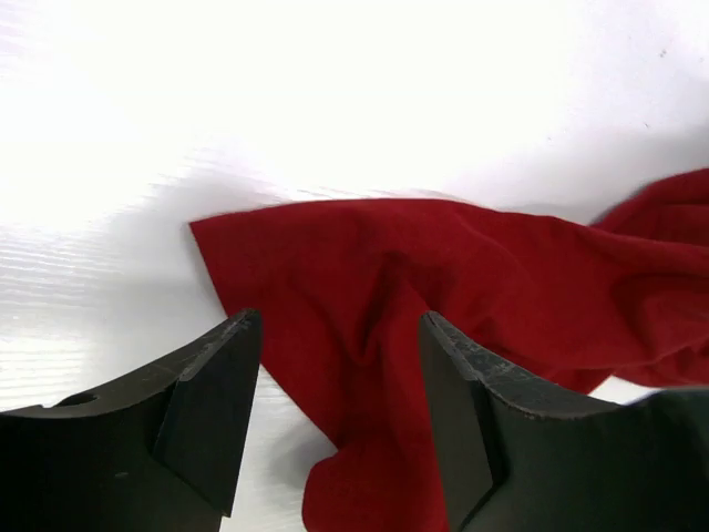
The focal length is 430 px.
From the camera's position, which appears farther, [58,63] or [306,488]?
[306,488]

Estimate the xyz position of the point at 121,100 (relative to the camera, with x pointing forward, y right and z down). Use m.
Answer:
(0.175, -0.096, -0.070)

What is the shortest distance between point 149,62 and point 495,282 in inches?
7.57

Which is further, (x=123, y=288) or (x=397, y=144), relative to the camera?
(x=397, y=144)

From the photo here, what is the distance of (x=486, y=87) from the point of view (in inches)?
9.62

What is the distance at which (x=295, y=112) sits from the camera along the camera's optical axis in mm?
203

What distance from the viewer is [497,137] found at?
0.252m

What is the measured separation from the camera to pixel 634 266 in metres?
0.261

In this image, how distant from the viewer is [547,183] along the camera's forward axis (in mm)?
272

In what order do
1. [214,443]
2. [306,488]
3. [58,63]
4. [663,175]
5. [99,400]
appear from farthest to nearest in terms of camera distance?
[663,175], [306,488], [58,63], [214,443], [99,400]

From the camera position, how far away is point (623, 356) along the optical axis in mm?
251

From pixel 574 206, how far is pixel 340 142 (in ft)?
0.550

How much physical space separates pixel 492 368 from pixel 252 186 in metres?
0.145

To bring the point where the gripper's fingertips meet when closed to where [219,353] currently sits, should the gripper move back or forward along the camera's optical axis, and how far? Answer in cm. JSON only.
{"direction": "back", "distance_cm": 4.6}

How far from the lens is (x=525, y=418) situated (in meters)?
0.057

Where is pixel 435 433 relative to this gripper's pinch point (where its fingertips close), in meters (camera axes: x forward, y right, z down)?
(-0.032, 0.027, 0.028)

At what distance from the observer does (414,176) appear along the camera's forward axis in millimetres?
233

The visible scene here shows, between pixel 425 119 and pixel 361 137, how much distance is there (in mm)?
40

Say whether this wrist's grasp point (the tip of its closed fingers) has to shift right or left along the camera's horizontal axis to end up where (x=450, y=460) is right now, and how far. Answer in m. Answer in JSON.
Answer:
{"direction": "right", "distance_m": 0.027}

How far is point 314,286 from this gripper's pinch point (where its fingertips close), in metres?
0.062

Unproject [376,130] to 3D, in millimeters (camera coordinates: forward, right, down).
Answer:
(221, 9, -72)

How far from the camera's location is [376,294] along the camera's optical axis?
221 millimetres

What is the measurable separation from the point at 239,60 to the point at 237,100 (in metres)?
0.017

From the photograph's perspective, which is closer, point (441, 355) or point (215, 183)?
point (441, 355)

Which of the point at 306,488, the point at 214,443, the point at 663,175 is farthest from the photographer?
the point at 663,175

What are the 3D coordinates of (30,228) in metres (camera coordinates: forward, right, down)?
(0.168, -0.128, -0.017)

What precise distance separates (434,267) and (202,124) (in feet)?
0.420
